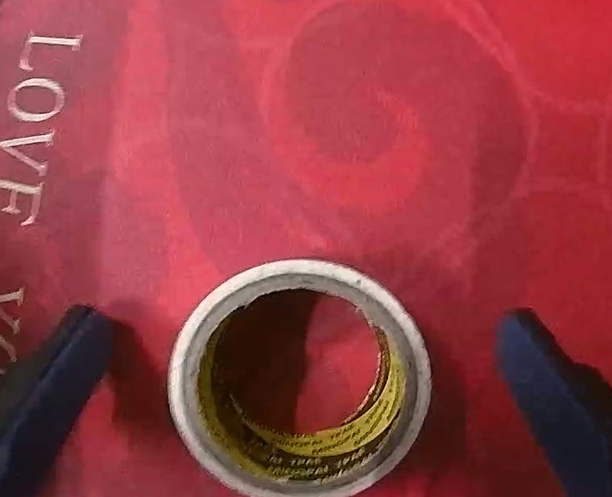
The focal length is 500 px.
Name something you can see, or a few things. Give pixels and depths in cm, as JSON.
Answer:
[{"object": "tape roll", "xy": [299, 377], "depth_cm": 11.6}]

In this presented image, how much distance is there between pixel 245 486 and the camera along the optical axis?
85 millimetres

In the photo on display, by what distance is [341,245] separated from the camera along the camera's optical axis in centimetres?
11.7

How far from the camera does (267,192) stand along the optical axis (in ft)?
0.38

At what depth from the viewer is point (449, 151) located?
0.387 ft

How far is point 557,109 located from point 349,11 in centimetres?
6.3

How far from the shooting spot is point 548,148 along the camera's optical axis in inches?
4.66

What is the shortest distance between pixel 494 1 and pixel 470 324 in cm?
8.8

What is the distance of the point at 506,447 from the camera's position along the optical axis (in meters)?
0.12

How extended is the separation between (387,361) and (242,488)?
1.62 inches

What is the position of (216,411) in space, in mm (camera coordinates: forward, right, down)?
(96, -18, 33)

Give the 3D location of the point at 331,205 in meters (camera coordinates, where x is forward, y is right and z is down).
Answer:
(0.117, 0.006, -0.010)

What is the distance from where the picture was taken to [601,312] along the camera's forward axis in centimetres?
11.7

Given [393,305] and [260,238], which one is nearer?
[393,305]

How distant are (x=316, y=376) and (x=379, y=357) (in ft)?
0.05

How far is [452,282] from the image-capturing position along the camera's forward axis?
117mm

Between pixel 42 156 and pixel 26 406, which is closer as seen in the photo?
pixel 26 406
